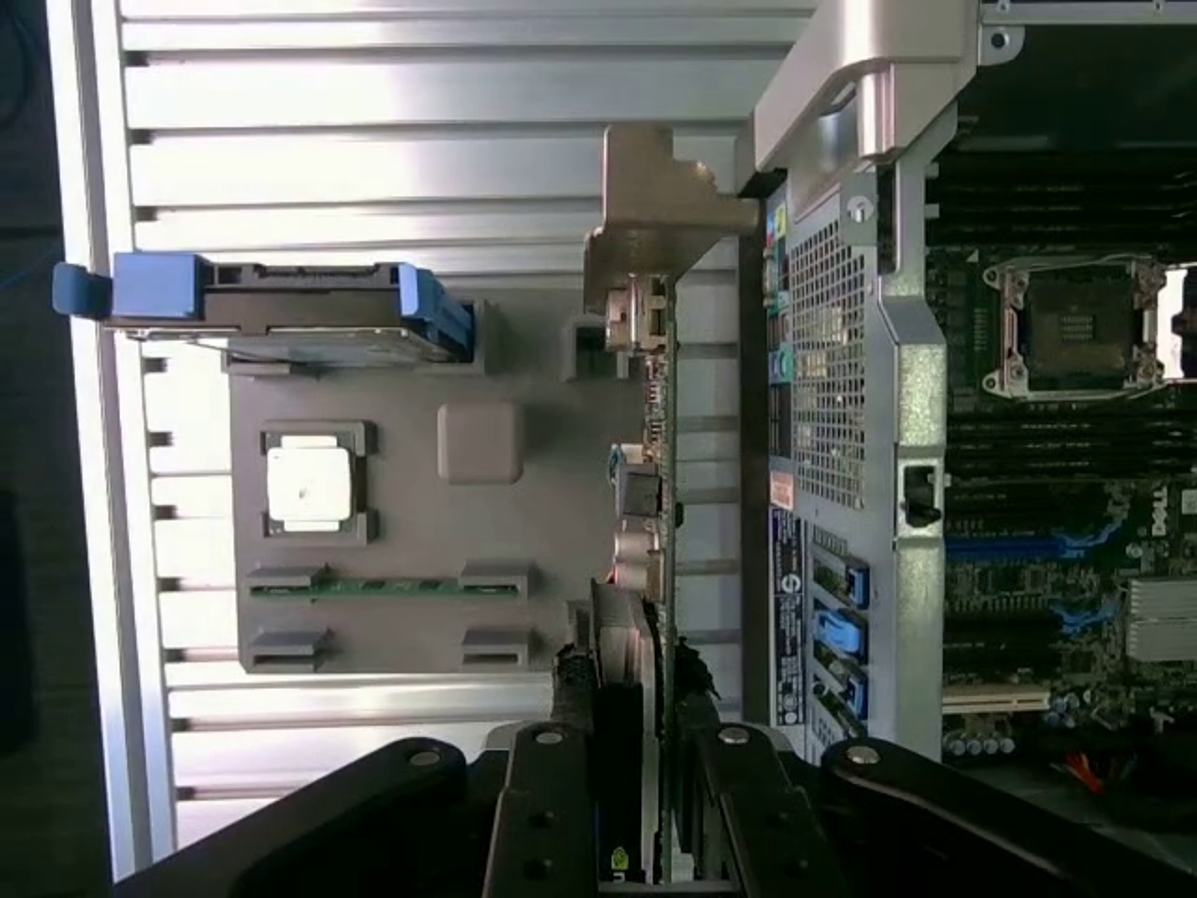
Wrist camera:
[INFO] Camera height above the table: 15.5 inches.
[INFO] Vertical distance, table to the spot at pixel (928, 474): 6.1 inches.
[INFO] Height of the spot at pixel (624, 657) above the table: 10.0 inches.
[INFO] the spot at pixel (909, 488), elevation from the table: 6.1 inches.
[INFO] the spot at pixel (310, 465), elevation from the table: 0.8 inches.
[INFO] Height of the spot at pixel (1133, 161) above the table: 0.0 inches.
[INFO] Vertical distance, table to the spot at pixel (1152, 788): 1.6 inches.
